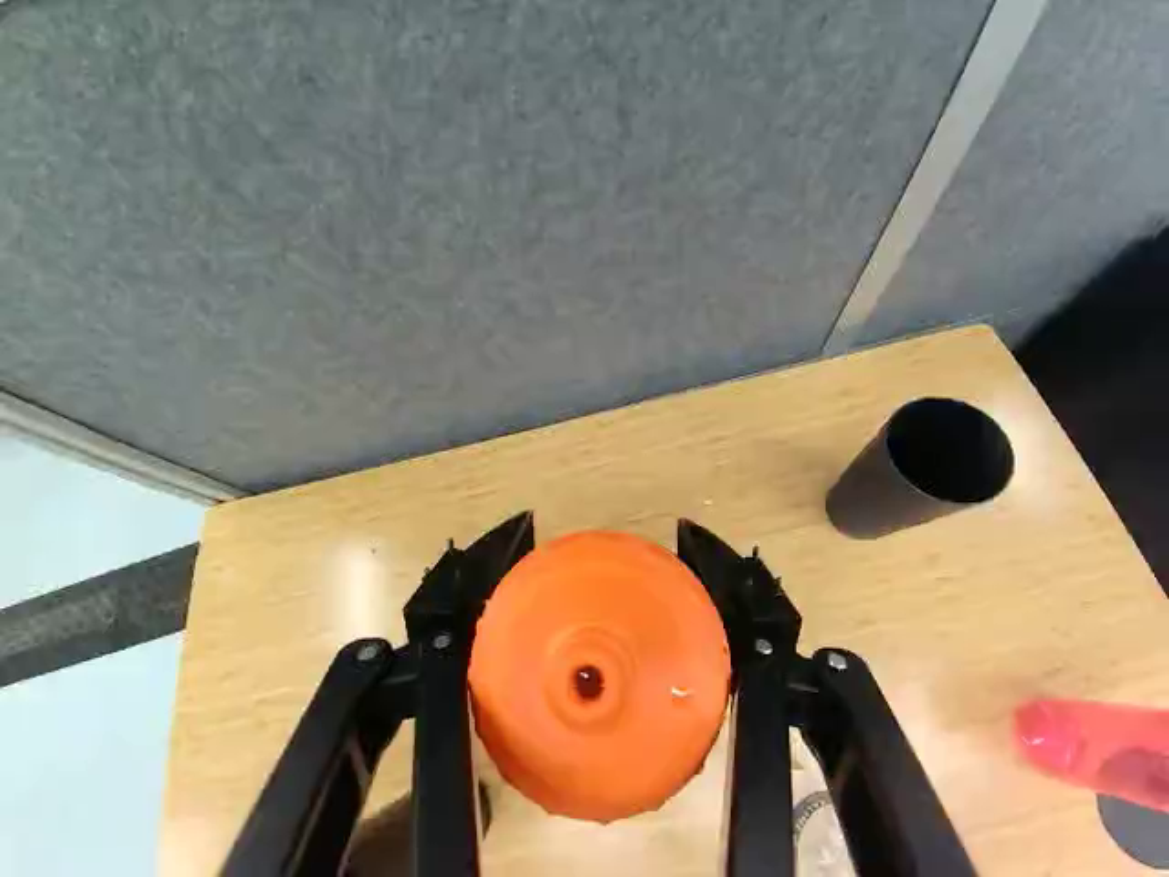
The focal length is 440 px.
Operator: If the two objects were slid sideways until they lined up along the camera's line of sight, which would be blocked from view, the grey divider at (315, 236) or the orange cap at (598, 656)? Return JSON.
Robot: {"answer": "the grey divider"}
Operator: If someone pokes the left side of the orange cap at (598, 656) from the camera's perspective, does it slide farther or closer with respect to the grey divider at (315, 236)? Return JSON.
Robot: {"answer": "farther"}
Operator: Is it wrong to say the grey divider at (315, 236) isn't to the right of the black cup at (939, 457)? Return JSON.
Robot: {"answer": "no"}
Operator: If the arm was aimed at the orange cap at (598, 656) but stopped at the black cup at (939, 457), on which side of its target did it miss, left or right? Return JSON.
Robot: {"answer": "right"}
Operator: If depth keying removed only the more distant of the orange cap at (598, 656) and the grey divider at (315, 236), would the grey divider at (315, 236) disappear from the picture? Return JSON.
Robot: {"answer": "yes"}
